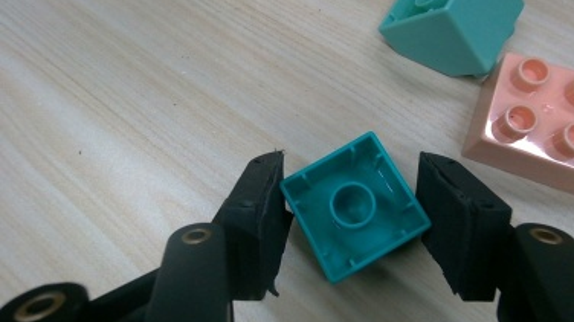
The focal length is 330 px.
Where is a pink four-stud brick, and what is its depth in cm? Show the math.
Location: (553, 125)
Opposite edges: (538, 181), (573, 71)
Span in pixels = √((573 − 538)² + (181 − 71)²) = 115 px
Real span ≈ 3.6 cm
Distance from the camera = focal length × real span ÷ span in pixels = 330 × 3.6 ÷ 115 = 10.3 cm
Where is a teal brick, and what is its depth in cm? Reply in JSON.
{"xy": [354, 206], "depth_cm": 9.0}
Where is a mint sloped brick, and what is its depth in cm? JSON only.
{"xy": [449, 19], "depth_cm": 10.0}
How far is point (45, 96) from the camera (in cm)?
14.0
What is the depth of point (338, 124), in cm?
12.5
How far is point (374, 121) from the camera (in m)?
0.12
